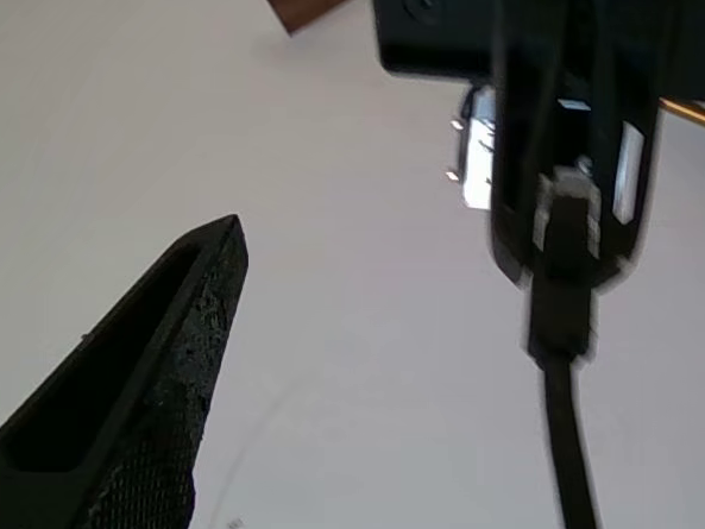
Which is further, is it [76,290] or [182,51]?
[182,51]

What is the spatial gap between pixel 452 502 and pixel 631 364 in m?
0.160

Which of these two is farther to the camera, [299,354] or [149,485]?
[299,354]

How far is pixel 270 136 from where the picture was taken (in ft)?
1.814

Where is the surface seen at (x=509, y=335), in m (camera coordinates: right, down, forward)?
(0.102, 0.046, 0.492)

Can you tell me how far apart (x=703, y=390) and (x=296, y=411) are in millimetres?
268

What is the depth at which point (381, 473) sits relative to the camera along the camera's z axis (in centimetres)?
42.9

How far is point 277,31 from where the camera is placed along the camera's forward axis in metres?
0.613

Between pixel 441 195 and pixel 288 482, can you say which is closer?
pixel 288 482

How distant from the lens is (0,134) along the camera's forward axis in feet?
1.696

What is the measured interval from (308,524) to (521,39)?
31.4cm

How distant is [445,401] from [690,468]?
0.161 metres

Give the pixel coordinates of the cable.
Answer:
[573, 479]

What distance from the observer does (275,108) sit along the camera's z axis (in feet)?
1.865

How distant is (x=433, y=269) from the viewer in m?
0.512

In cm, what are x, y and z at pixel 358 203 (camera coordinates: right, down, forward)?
(0.6, -4.1, 53.2)

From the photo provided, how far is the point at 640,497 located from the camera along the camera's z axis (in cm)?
44.1

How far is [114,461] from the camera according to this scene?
0.076 m
